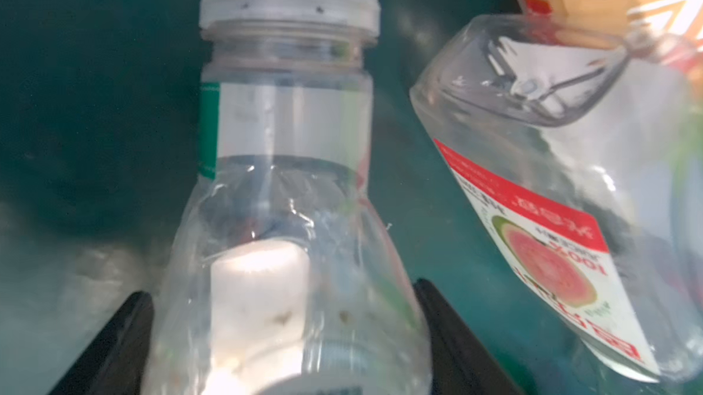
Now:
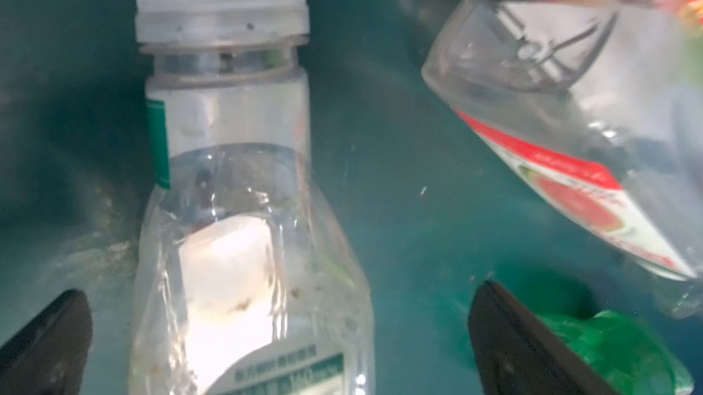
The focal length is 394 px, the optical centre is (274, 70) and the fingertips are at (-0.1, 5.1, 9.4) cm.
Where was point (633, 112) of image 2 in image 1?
[631, 169]
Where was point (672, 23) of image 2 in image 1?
[680, 83]
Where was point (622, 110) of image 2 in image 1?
[622, 163]
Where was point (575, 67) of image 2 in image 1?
[577, 105]
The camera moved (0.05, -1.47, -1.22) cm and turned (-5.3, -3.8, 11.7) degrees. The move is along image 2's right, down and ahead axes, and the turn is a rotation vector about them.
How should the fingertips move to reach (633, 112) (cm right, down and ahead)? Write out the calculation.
Match in image 1: (631, 169)
Lens distortion: small
Without the rotation = (631, 169) rotated by (5.3, 3.8, -11.7) degrees = (687, 56)
Parallax in y = 56 − 112 = -56 px
Pixels from centre = 56 − 70 = -14 px
Depth = (focal length × move down − pixels from centre × move ahead) / parallax = (394 × (-1.47) − (-14) × (-1.22)) / (-56) = (-579.18 − 17.08) / (-56) = -596.26 / (-56) = 10.6 cm
Right of the camera = (x − centre x) × depth / focal length = (633 − 274) × 10.6 / 394 = 9.7 cm
Down from the camera = (y − centre y) × depth / focal length = (112 − 70) × 10.6 / 394 = 1.1 cm
Offset = (right, down, depth) − fingertips = (9.7, 1.1, 10.6) − (-0.1, 5.1, 9.4) = (9.8, -4.0, 1.2) cm
Between the fingers? no
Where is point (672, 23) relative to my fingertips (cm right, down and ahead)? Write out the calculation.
Match in image 1: (680, 83)
Lens distortion: small
Without the rotation = (680, 83) rotated by (5.3, 3.8, -11.7) degrees = (733, -46)
Parallax in y = -46 − 23 = -69 px
Pixels from centre = -46 − 70 = -116 px
Depth = (focal length × move down − pixels from centre × move ahead) / parallax = (394 × (-1.47) − (-116) × (-1.22)) / (-69) = (-579.18 − 141.52) / (-69) = -720.7 / (-69) = 10.4 cm
Right of the camera = (x − centre x) × depth / focal length = (672 − 274) × 10.4 / 394 = 10.5 cm
Down from the camera = (y − centre y) × depth / focal length = (23 − 70) × 10.4 / 394 = -1.2 cm
Offset = (right, down, depth) − fingertips = (10.5, -1.2, 10.4) − (-0.1, 5.1, 9.4) = (10.6, -6.3, 1.0) cm
Between the fingers? no
